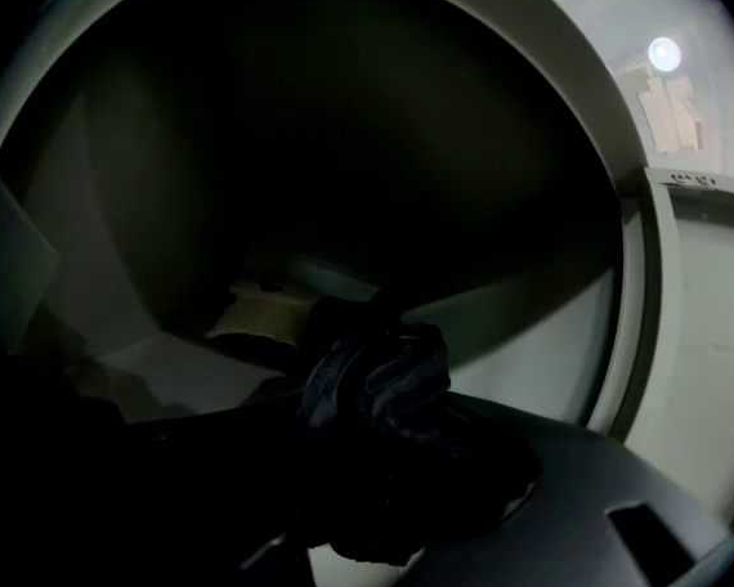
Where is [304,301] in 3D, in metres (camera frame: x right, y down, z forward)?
(-0.083, 0.011, 0.254)

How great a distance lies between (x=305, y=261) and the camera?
34.9 cm

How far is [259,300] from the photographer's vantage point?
236 millimetres

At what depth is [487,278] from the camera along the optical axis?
0.189 m

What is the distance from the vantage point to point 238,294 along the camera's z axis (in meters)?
0.252

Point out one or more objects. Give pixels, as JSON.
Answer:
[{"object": "umbrella", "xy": [372, 373]}]

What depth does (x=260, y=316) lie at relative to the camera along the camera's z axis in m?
0.204

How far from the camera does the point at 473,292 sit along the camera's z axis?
0.205m

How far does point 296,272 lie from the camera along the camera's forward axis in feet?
1.133

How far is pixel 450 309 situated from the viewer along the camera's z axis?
23.5cm

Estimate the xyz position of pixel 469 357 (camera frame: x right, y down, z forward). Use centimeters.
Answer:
(10.9, 6.9, 18.7)
